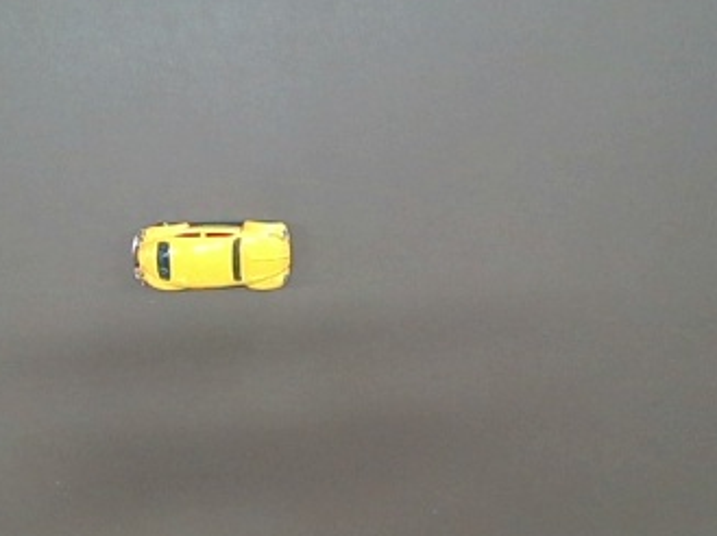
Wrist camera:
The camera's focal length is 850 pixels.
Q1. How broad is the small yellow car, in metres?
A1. approximately 0.045 metres

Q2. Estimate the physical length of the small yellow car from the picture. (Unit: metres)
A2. approximately 0.108 metres

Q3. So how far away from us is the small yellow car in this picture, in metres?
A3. approximately 0.573 metres

